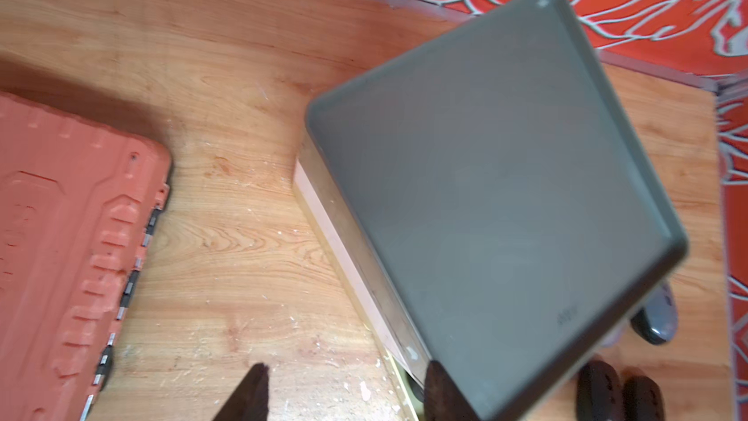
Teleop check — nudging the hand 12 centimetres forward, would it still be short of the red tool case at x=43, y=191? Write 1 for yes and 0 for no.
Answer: 1
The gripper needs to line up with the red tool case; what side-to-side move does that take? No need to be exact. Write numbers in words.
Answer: Left twenty-six centimetres
